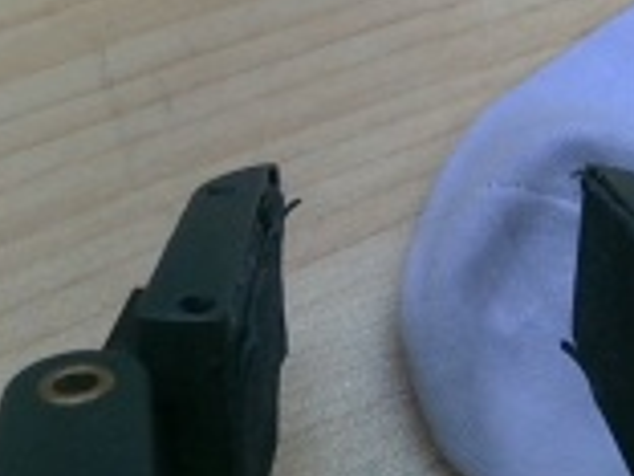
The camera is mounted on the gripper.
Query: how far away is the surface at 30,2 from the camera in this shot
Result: Approximately 16.4 centimetres
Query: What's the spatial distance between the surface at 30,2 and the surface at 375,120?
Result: Approximately 6.9 centimetres
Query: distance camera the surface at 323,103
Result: Approximately 15.4 centimetres
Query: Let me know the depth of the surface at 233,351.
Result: Approximately 7.4 centimetres
